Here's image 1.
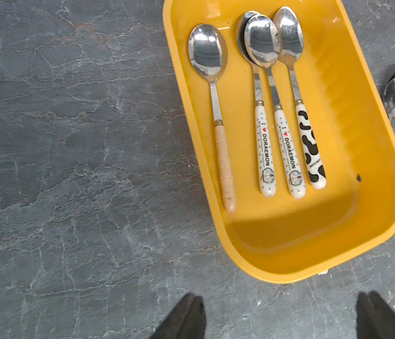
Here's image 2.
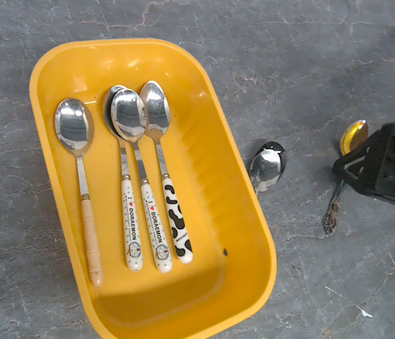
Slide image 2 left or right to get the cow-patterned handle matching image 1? right
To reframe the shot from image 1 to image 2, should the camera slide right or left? right
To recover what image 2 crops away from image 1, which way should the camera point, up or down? down
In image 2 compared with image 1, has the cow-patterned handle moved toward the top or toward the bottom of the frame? toward the bottom
